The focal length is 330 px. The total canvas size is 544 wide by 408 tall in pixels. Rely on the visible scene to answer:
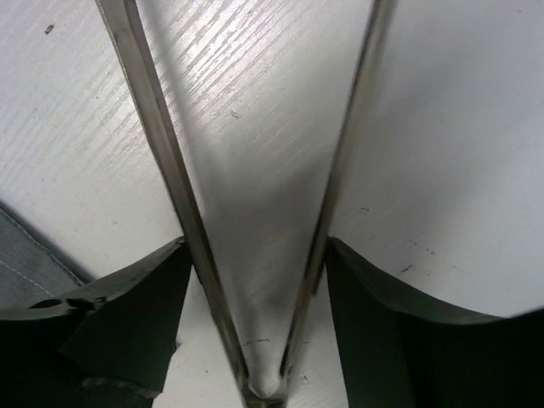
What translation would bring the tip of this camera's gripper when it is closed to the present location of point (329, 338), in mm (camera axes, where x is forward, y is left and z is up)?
(21, -36, -50)

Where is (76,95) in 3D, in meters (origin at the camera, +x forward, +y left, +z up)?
(0.128, 0.076, 0.044)

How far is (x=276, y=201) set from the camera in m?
0.142

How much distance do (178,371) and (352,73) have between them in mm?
171

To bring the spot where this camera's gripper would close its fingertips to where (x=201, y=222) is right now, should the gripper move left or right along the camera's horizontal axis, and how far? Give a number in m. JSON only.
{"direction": "left", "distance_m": 0.025}

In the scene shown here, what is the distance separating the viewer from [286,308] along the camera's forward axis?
163 mm

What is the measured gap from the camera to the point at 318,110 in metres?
0.128

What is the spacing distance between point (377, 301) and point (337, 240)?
6.3 centimetres

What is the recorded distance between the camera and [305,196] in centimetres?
14.1

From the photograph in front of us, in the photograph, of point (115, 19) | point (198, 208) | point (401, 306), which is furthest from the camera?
point (198, 208)

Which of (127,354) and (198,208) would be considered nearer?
(127,354)

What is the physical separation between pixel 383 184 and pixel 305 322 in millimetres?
78

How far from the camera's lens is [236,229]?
5.81 inches

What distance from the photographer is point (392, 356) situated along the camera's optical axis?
0.229 feet

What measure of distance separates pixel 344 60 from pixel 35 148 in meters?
0.129

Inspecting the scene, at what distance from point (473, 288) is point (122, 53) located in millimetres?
181

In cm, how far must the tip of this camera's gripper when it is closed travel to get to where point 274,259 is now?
1.0

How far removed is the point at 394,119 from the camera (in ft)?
0.420

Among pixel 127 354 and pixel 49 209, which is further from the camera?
pixel 49 209

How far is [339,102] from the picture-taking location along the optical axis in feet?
0.414

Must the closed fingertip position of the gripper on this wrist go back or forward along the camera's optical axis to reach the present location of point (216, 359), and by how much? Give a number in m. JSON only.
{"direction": "forward", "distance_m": 0.028}

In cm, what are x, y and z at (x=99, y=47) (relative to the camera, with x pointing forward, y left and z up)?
(12.1, 6.3, 6.0)

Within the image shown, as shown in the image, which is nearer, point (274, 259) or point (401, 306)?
point (401, 306)

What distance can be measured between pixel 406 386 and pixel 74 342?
66 mm

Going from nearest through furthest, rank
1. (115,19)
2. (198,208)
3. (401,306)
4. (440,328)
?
(440,328) < (401,306) < (115,19) < (198,208)

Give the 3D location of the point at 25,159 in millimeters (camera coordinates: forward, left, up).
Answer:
(138, 104, 21)

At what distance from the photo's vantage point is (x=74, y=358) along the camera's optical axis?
0.206 ft
